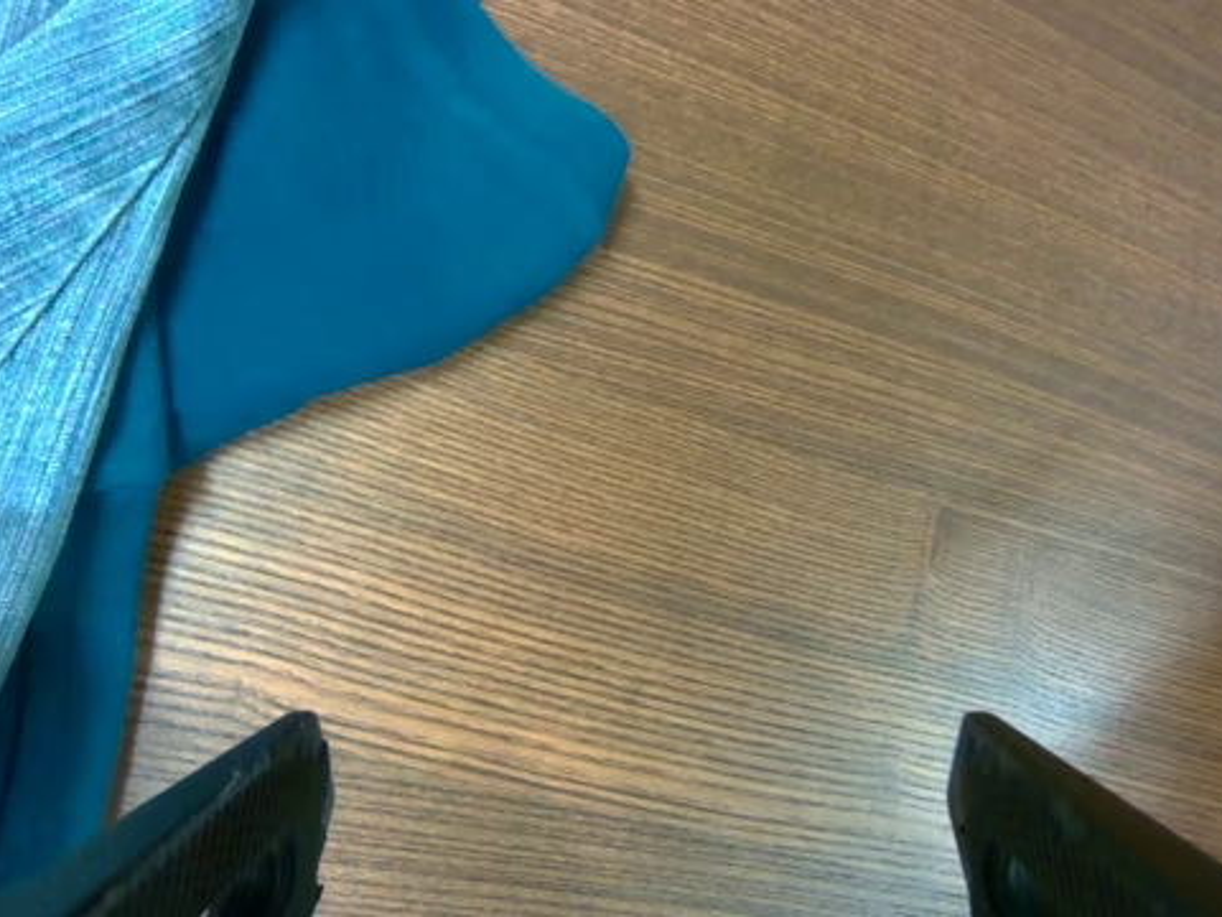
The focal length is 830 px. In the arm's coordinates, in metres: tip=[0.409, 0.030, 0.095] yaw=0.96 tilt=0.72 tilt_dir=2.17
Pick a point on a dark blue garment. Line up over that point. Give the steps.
Dark blue garment: at (400, 192)
Where the gripper would land: (507, 689)
Offset right in the image ≈ -0.033 m
Offset up in the image ≈ 0.116 m
Image right, in the arm's axes = (cos(yaw), sin(yaw)) = (cos(0.96), sin(0.96)) = (0.574, 0.819)
Image up, in the arm's axes = (-sin(yaw), cos(yaw)) = (-0.819, 0.574)
Move = offset right × image right + offset up × image up = -0.033 × (0.574, 0.819) + 0.116 × (-0.819, 0.574) = (-0.114, 0.040) m
New position = tip + move = (0.409, 0.030) + (-0.114, 0.040) = (0.295, 0.070) m
Length of the move = √((-0.114)² + 0.040²) = 0.121 m
Lined up already (within 0.02 m)? 0.121 ≥ 0.02, so no
